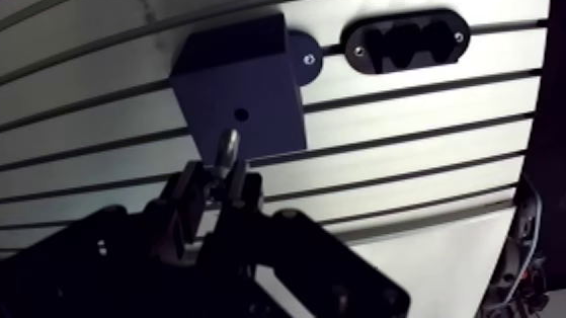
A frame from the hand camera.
what is distance of the dark cube-shaped block to the camera
A. 0.362m B. 0.233m
Answer: B.
Determine the physical width of the dark cube-shaped block.
A. 0.163m B. 0.075m
Answer: B.
